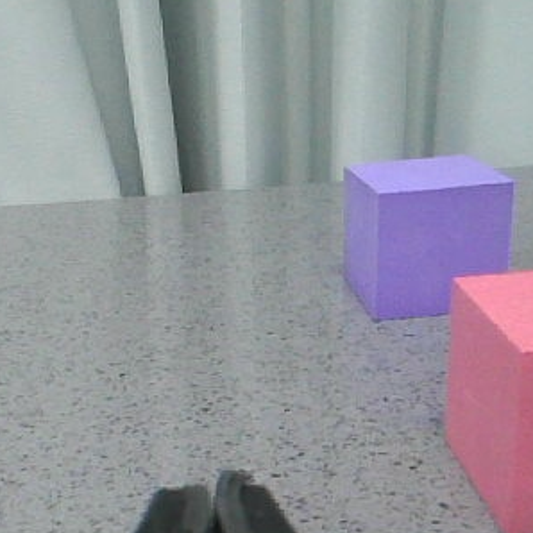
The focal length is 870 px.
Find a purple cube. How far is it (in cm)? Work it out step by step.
Position in the image: (428, 220)
Opposite edges: (346, 237), (508, 237)
Span in pixels = 508 - 346 = 162 px
Actual span ≈ 7.6 cm
Depth = focal length * actual span / span in pixels = 870 * 7.6 / 162 = 40.8 cm
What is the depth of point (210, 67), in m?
0.63
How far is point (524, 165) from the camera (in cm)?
66.4
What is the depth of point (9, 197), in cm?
63.7
